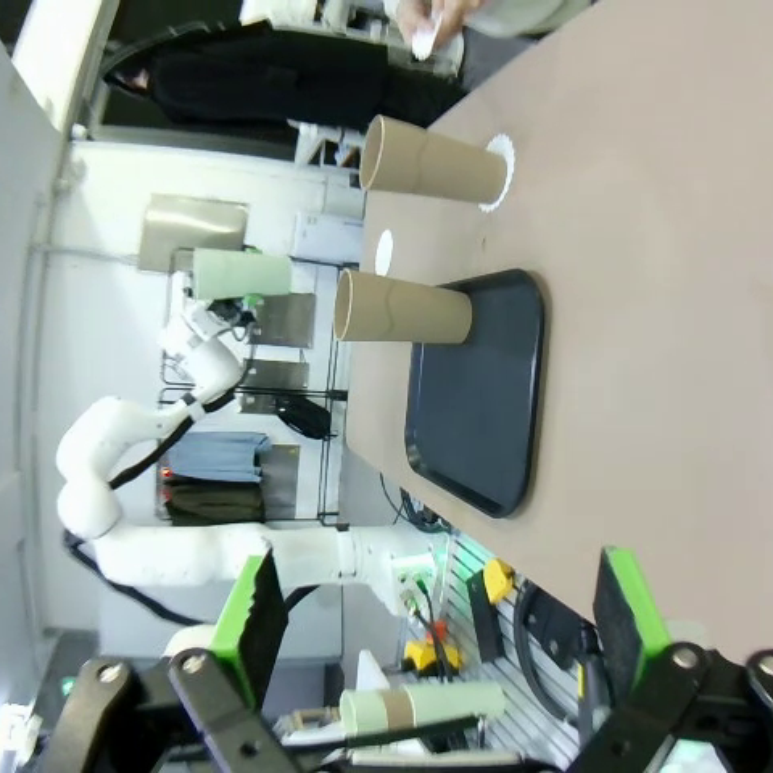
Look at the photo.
> Let me know the depth of the tan cup at 376,306.
1: 0.65 metres 2: 1.33 metres 3: 0.15 metres 4: 0.32 metres
1
> Determine the length of the tan cup at 376,306.
1: 0.17 metres 2: 0.32 metres
1
> From this photo, how wide is the tan cup at 376,306?
1: 0.14 metres 2: 0.07 metres
2
